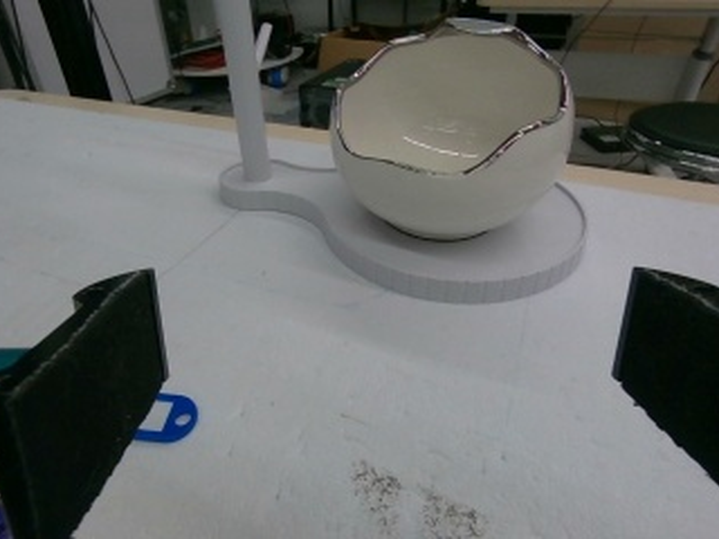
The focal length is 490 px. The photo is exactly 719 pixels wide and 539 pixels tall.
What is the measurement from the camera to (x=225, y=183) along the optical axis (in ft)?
1.160

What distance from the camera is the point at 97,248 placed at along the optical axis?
1.017 ft

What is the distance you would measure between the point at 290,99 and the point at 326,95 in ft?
3.493

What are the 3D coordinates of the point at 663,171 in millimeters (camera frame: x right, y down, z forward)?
(585, -188, 963)

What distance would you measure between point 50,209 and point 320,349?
25.3cm

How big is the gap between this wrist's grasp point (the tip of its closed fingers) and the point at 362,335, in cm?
13.5

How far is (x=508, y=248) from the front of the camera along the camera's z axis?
0.285m

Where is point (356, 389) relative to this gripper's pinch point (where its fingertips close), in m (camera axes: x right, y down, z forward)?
(-0.005, 0.047, 0.105)

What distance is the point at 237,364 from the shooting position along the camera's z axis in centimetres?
22.9

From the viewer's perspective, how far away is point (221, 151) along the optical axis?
43.5 cm

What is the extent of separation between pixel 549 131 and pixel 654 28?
76.73 inches

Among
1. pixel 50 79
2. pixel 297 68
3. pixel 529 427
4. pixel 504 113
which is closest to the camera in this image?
pixel 529 427

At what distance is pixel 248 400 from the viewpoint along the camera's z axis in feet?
0.696

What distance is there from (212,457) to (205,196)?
22.7 cm

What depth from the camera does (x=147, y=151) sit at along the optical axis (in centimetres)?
43.7

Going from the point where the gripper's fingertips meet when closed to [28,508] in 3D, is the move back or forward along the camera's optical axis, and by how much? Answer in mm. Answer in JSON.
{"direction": "back", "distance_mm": 58}

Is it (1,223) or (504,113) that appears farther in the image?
(1,223)

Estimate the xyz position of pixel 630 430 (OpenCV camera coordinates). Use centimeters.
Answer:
(10.9, 6.5, 20.2)

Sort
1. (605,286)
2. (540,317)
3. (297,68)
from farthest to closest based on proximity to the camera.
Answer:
(297,68), (605,286), (540,317)

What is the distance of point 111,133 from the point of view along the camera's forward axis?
47.6 centimetres

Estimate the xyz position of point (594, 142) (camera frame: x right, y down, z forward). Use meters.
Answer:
(0.944, -0.512, 2.006)

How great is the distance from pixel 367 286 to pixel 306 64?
2986mm

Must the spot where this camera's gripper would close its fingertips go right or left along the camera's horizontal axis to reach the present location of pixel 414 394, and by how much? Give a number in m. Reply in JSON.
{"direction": "right", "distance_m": 0.020}

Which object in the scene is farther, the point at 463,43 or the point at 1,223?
the point at 1,223

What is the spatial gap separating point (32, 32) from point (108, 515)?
6.485ft

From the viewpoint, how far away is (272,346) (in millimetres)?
239

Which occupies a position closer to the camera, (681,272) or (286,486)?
(286,486)
